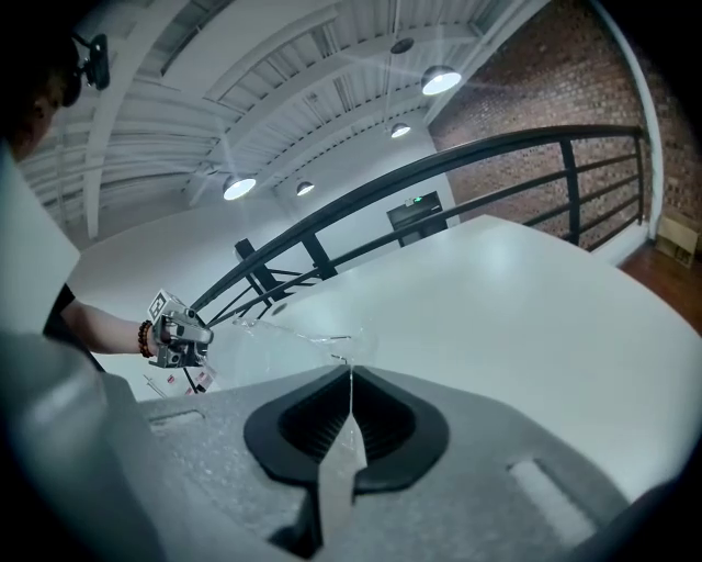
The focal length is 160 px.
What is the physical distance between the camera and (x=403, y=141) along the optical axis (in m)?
4.327

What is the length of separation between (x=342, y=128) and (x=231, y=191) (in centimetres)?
293.7

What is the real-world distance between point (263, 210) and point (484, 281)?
18.549ft

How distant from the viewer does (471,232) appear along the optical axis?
332mm

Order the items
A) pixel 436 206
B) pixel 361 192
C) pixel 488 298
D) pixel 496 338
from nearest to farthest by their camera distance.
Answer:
pixel 496 338 < pixel 488 298 < pixel 361 192 < pixel 436 206

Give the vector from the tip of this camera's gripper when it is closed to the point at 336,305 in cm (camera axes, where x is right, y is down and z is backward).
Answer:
(-2.8, 0.2, -26.1)

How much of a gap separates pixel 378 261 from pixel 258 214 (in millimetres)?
5144

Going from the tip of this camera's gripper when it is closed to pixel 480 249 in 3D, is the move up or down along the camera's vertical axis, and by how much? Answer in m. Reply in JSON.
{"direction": "up", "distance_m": 0.112}

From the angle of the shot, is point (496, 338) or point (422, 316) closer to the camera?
point (496, 338)

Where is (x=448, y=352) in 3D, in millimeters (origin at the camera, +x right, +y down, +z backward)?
(103, 77, -155)

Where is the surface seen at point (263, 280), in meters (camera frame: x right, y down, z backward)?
(-1.262, -0.010, -2.219)

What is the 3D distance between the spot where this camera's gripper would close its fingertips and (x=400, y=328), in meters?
0.136

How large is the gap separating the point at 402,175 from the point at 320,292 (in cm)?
48.4

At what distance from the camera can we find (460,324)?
175mm

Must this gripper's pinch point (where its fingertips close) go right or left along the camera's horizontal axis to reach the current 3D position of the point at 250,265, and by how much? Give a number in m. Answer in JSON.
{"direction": "left", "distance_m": 0.511}

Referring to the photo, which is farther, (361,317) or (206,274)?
(206,274)

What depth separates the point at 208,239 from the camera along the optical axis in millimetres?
2864

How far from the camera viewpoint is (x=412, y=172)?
502 millimetres

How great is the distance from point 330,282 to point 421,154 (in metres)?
6.270

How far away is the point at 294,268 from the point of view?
5.234m

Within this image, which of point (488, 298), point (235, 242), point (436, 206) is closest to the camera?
point (488, 298)

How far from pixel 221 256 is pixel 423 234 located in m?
6.624

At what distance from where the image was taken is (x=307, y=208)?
5.527 m

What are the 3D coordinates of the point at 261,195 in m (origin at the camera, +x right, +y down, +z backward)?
(-2.853, -2.695, -4.542)

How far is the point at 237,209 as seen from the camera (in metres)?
3.652

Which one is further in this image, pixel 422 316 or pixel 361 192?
pixel 361 192

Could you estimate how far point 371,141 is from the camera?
14.387ft
